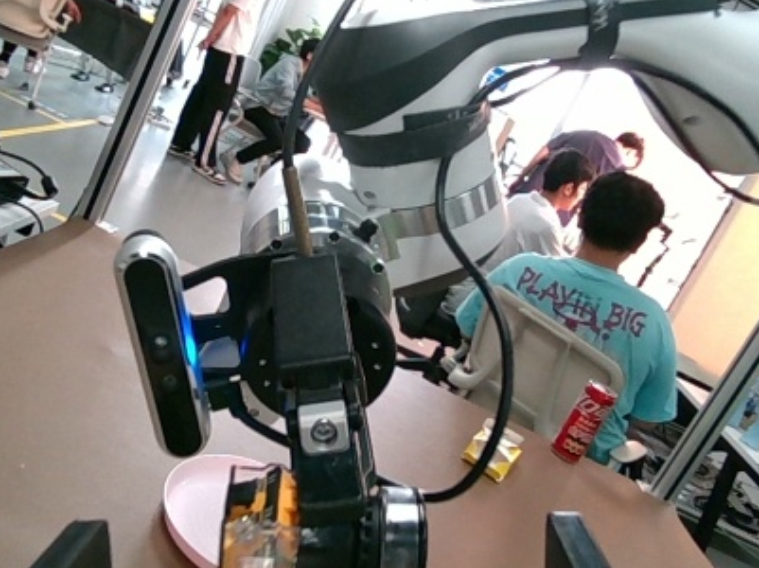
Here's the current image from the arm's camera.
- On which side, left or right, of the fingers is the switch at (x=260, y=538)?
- Left
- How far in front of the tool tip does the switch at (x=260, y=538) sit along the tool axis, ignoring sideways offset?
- 0.196 m
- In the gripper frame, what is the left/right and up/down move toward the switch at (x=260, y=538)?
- Left 0.050 m / down 0.099 m
